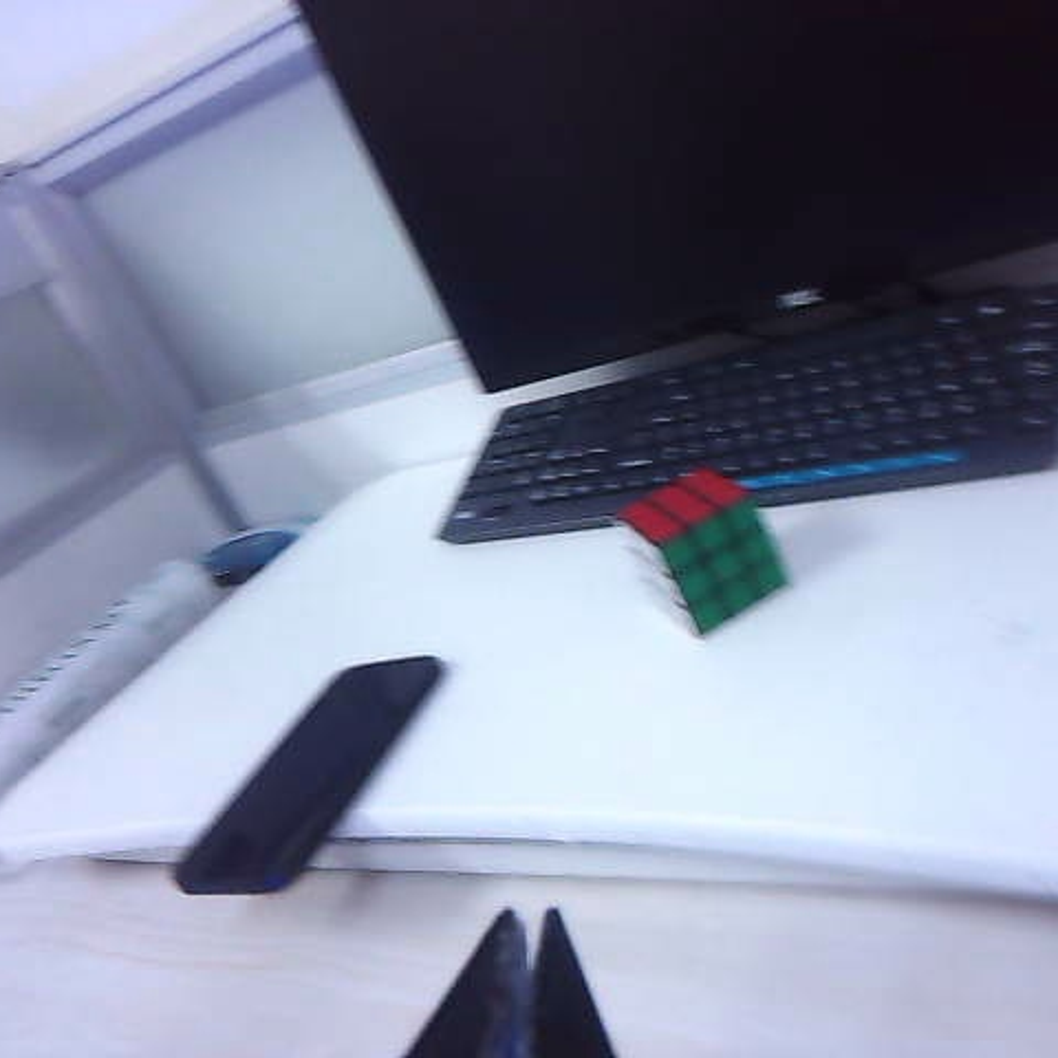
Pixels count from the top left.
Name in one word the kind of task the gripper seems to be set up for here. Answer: Manipulation
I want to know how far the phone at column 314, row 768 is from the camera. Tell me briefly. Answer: About 52.2cm from the camera.
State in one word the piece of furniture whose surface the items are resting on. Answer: Desk
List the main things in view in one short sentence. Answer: There is a black monitor, a black keyboard, a red, green and white puzzle cube, a dark phone-like object and the dark tips of a gripper.
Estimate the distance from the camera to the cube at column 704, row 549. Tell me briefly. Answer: I'd say 49.1cm.
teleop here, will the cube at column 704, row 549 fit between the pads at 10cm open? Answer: yes
